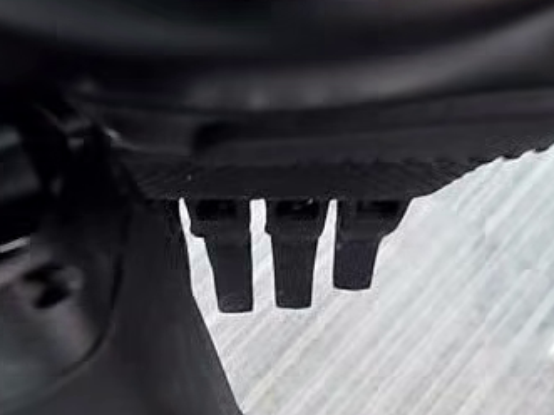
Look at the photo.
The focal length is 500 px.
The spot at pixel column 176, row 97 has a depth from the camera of 6 cm.
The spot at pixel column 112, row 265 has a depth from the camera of 6 cm.
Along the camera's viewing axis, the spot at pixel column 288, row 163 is 8 cm out.
